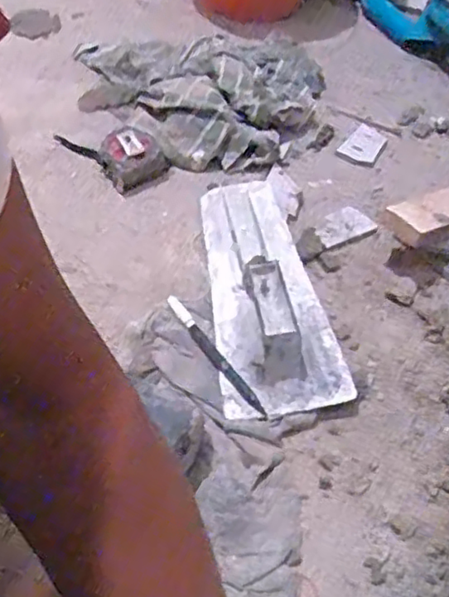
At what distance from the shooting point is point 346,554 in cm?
50.3

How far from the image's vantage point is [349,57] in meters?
0.98

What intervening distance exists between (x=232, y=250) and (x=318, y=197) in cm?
14.4

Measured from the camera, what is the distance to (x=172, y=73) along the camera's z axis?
83.0 centimetres

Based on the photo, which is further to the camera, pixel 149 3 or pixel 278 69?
pixel 149 3

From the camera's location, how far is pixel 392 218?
0.67 meters

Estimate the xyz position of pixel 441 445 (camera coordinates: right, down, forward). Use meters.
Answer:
(0.182, 0.124, 0.564)

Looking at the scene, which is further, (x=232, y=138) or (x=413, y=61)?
(x=413, y=61)

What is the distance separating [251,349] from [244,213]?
18.8cm

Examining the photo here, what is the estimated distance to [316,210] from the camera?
756 millimetres

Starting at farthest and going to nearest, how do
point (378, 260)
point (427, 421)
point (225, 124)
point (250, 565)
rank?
1. point (225, 124)
2. point (378, 260)
3. point (427, 421)
4. point (250, 565)

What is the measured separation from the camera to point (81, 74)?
891mm

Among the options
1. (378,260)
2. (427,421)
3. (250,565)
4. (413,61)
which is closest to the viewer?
(250,565)

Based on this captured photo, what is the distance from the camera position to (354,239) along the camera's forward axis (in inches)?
28.33

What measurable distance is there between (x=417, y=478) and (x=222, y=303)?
0.773 feet

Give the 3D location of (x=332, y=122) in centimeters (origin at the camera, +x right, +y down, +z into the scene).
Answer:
(13.8, -22.5, 86.5)

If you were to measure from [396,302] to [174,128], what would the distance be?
0.33 m

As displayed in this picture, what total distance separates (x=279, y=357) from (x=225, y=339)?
0.07 meters

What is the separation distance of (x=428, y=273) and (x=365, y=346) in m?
0.12

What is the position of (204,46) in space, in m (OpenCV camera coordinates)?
(-0.027, -0.326, 0.869)

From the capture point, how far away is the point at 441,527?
1.695 ft

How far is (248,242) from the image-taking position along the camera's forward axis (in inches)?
27.71

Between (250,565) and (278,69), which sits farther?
(278,69)
